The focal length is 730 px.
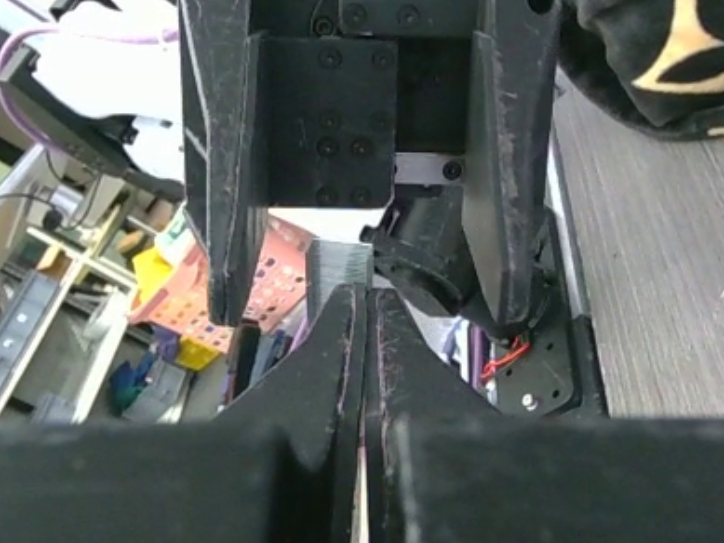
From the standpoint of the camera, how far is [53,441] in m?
0.04

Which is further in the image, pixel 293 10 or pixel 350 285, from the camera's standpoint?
pixel 293 10

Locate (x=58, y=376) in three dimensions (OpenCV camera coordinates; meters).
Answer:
(-1.525, 0.524, 3.750)

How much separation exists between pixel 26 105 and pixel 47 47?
0.05 meters

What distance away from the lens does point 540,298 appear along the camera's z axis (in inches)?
20.99

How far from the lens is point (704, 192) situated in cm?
47.5

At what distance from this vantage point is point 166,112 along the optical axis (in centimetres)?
45.7

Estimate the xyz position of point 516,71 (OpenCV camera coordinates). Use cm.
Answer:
(3.5, -4.5, 16.1)

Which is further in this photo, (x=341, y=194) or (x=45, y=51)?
(x=45, y=51)

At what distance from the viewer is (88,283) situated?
13.759 feet

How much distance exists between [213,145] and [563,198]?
0.50m

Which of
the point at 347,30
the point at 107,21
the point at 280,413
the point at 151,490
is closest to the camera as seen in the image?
the point at 151,490

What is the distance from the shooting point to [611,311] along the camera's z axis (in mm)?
497

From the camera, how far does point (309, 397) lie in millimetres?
88

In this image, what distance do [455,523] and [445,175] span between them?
19.4 centimetres

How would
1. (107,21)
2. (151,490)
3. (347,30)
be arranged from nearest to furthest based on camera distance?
(151,490)
(347,30)
(107,21)

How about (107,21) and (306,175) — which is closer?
(306,175)

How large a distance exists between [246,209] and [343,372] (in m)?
0.06

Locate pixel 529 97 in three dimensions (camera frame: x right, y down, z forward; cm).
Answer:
(3.7, -3.9, 15.9)

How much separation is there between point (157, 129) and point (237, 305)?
0.39m

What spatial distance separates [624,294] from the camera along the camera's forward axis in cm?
49.3

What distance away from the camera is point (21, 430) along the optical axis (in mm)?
35

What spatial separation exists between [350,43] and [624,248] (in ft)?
1.22
